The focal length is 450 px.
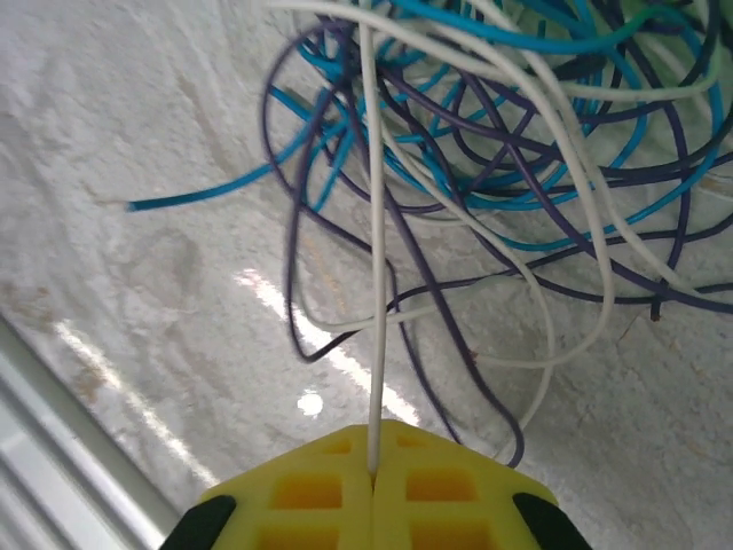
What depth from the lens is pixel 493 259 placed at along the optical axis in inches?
5.08

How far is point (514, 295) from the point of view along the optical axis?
12.7cm

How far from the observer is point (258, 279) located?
15.4cm

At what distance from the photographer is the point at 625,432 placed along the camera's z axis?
0.390 ft

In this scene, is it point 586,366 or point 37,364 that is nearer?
point 586,366

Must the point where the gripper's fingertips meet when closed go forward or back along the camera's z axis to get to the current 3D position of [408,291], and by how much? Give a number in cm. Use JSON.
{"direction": "forward", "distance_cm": 4.2}

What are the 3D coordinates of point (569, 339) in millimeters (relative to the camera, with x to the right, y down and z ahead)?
(56, 18, 123)

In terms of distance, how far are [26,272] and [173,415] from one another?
9.5 centimetres

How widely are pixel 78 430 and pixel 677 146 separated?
0.231 metres

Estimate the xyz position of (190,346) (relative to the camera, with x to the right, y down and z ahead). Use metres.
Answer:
(-0.065, 0.026, 0.164)

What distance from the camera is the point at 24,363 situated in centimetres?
19.4

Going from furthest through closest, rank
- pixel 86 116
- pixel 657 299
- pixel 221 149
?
pixel 86 116
pixel 221 149
pixel 657 299

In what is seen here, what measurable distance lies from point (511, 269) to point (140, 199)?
0.138 metres

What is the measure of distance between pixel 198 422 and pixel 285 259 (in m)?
0.070

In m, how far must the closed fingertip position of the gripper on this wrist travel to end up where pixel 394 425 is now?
0.009

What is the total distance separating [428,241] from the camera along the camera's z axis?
0.442ft

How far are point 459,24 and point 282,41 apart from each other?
0.092m

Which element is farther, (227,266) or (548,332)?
(227,266)

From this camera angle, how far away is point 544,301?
0.409ft

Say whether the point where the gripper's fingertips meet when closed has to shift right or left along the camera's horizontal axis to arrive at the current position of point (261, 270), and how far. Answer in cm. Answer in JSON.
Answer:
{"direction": "left", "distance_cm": 3.8}

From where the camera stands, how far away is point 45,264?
187mm

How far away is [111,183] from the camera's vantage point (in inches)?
6.86

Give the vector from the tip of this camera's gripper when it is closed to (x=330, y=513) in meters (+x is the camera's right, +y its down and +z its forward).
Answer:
(-0.006, -0.004, -0.034)

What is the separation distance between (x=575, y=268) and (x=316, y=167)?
0.084 metres

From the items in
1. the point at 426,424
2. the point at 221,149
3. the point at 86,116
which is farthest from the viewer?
the point at 86,116

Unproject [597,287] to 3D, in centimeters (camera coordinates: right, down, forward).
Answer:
(6.2, 0.3, 12.0)
